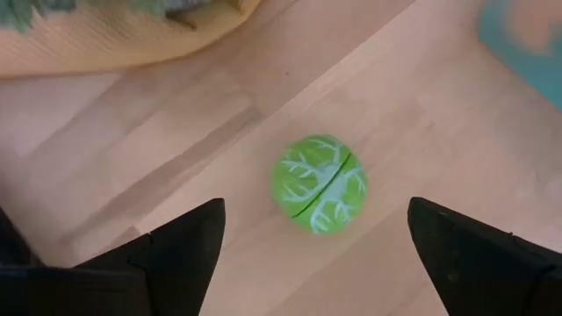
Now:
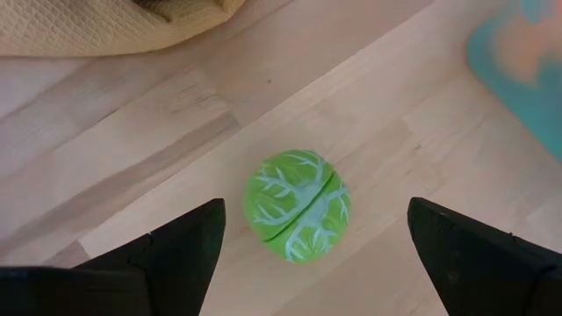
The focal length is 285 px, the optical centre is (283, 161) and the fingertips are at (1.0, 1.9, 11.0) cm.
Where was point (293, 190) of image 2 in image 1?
[314, 171]
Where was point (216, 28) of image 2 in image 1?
[234, 30]
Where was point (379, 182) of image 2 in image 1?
[396, 158]
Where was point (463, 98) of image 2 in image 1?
[475, 74]
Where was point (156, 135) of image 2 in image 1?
[191, 130]
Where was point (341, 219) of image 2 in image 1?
[359, 193]
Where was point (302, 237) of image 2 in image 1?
[325, 211]
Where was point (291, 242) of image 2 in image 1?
[315, 216]
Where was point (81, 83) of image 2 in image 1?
[123, 91]
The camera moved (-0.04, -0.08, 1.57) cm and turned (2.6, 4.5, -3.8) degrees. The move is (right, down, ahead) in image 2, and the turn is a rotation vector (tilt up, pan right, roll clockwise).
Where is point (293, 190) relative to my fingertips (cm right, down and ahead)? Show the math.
Match in image 1: (314, 171)
Lens distortion: small
Corrected for the turn = (314, 171) rotated by (-2.6, -4.5, 3.8) degrees = (290, 185)
Shift in y = 185 - 190 = -5 px, too small to triangulate
Depth ≈ 11.8 cm
Right of the camera = (x - centre x) · depth / focal length = (293 - 283) · 11.8 / 285 = 0.4 cm
Down from the camera = (y - centre y) · depth / focal length = (190 - 161) · 11.8 / 285 = 1.2 cm
Offset = (right, down, depth) - fingertips = (0.4, 1.2, 11.8) - (1.0, 1.9, 11.0) = (-0.6, -0.7, 0.8) cm
Between the fingers? maybe
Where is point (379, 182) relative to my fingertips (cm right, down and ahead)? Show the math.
Match in image 1: (396, 158)
Lens distortion: small
Corrected for the turn = (396, 158) rotated by (-2.6, -4.5, 3.8) degrees = (370, 177)
Shift in x = 370 - 379 = -9 px, too small to triangulate
Depth ≈ 15.6 cm
Right of the camera = (x - centre x) · depth / focal length = (379 - 283) · 15.6 / 285 = 5.3 cm
Down from the camera = (y - centre y) · depth / focal length = (182 - 161) · 15.6 / 285 = 1.1 cm
Offset = (right, down, depth) - fingertips = (5.3, 1.1, 15.6) - (1.0, 1.9, 11.0) = (4.3, -0.8, 4.6) cm
Between the fingers? no
